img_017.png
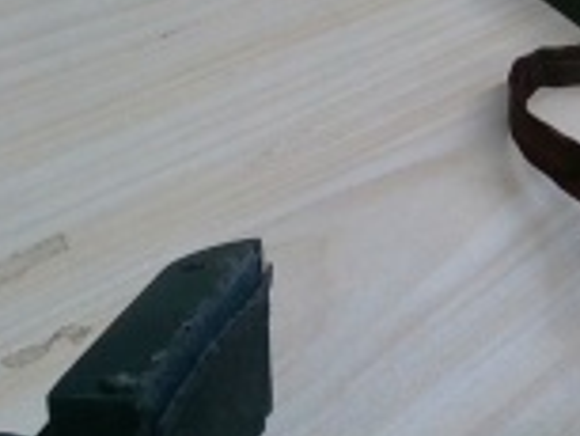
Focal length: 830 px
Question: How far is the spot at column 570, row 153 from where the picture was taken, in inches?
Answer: 7.5

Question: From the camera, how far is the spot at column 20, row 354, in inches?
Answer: 7.6

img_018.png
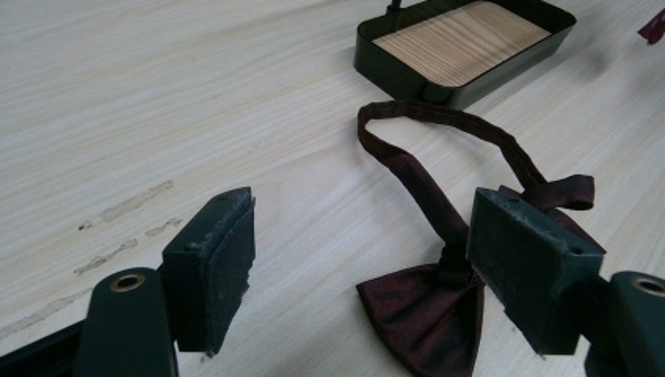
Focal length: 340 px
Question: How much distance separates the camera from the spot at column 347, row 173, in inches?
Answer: 8.3

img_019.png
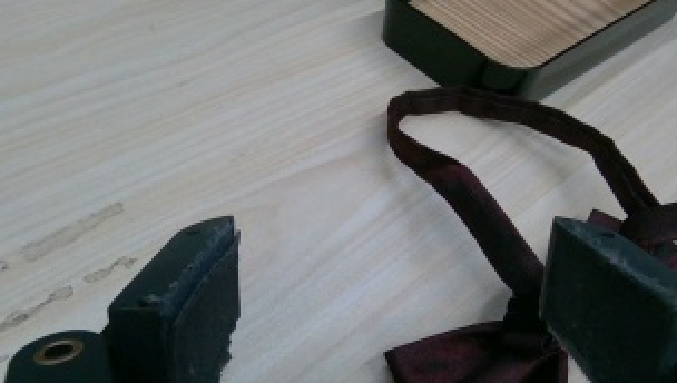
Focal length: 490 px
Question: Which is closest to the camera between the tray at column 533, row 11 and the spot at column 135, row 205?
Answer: spot at column 135, row 205

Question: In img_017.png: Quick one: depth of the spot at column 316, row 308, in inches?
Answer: 7.6

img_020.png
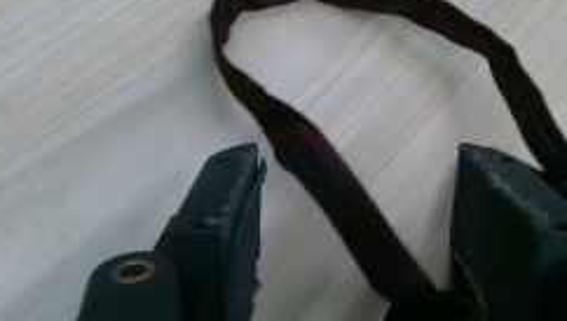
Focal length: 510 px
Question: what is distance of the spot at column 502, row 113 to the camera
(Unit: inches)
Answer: 7.0

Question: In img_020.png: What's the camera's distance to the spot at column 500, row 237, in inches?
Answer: 3.2

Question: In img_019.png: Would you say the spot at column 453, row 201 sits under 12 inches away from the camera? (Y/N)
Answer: Y

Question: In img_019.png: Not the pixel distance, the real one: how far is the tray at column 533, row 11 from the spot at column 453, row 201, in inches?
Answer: 7.1

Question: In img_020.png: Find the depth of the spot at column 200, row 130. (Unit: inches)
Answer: 6.4

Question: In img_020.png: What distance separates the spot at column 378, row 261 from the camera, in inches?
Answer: 4.9

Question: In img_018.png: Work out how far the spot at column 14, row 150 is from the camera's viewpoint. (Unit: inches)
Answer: 7.9

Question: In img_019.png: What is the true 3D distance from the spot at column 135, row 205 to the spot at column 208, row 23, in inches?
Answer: 5.2

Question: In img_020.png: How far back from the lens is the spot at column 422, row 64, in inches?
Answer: 7.1

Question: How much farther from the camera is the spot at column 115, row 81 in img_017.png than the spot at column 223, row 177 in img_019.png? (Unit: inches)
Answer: 1.5

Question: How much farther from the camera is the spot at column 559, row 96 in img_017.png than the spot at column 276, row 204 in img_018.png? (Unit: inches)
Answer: 1.7

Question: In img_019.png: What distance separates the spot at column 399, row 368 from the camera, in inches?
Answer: 6.0

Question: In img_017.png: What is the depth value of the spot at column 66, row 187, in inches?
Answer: 8.8

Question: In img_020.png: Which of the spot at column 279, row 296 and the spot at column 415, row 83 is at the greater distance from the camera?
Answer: spot at column 415, row 83

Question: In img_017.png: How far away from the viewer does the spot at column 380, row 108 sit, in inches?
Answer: 9.3

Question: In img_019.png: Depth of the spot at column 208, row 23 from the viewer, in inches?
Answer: 11.0

